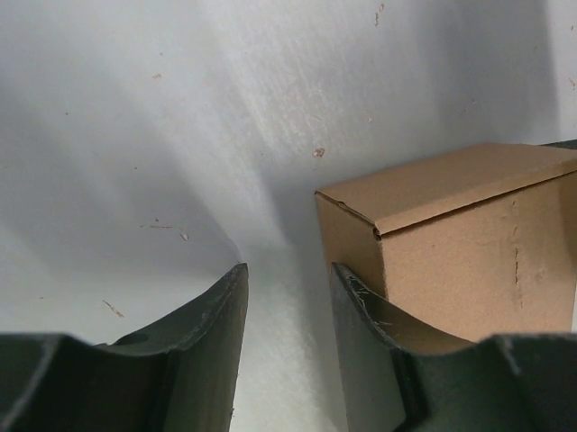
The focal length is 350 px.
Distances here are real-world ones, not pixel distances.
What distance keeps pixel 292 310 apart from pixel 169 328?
90mm

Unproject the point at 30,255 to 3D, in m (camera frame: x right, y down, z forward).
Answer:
(-0.092, 0.011, 0.121)

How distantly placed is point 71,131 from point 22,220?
35mm

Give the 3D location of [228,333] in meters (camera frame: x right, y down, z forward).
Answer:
(-0.019, 0.034, 0.108)

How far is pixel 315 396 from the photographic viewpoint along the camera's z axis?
18.8 centimetres

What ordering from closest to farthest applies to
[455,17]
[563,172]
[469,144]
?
1. [563,172]
2. [455,17]
3. [469,144]

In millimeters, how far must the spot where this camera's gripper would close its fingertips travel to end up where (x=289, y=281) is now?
14

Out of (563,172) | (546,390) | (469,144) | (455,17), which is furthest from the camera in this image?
(469,144)

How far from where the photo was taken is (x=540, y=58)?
0.164 meters

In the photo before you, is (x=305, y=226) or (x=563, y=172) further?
(x=305, y=226)

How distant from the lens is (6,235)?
11.7 cm

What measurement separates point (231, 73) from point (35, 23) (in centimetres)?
5.9

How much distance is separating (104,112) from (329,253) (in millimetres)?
101

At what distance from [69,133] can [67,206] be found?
0.025m

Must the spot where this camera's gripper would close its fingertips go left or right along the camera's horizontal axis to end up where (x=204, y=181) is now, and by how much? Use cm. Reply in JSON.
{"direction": "left", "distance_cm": 3.2}

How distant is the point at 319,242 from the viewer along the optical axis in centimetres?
15.9

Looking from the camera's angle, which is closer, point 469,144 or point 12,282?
point 12,282

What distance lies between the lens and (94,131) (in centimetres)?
11.6

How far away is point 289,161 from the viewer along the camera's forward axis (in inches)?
5.60

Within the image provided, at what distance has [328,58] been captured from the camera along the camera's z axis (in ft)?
0.441

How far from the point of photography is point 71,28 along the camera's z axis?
105 millimetres

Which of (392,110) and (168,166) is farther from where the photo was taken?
(392,110)

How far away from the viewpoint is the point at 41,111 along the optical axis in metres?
0.109

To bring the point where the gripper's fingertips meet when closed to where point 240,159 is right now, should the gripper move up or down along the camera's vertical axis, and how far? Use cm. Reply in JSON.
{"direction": "up", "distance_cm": 4.3}

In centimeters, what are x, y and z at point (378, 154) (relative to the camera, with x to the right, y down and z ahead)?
(3.8, -3.1, 15.4)

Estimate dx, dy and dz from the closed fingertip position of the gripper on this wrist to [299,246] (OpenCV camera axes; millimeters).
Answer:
(6, -8, 7)

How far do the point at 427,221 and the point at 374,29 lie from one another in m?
0.083
